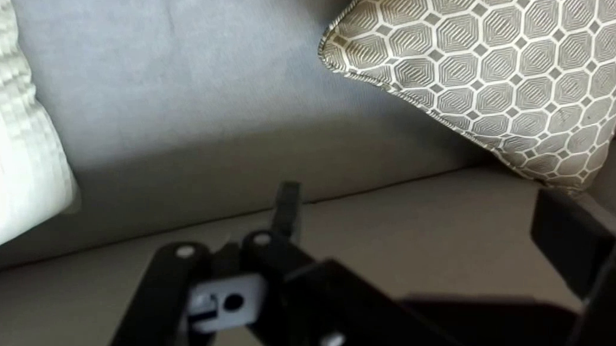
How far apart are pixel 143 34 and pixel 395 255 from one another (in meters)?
0.382

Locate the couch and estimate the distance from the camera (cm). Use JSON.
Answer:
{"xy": [182, 83], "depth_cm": 51.5}

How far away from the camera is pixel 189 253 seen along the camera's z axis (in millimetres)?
109

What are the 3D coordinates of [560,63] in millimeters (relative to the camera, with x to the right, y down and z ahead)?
(292, -127, 487)

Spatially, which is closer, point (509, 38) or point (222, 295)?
point (222, 295)

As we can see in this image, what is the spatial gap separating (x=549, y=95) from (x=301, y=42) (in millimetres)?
308

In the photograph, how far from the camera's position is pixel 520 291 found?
458 mm

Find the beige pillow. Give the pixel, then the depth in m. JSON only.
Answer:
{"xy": [514, 54], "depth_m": 0.470}

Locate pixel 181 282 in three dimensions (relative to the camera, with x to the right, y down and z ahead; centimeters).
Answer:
(-2.8, 2.4, 9.9)

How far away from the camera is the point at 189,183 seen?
1.843 feet

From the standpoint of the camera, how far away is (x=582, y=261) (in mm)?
127

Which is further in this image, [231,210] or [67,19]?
[231,210]

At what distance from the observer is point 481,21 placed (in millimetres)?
444

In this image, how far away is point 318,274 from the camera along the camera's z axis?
94mm

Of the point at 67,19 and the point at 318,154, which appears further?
the point at 318,154

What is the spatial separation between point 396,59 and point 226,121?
0.727 feet

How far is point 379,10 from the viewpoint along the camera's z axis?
44.6 centimetres

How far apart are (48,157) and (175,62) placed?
0.542ft

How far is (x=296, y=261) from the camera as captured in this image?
0.103 m
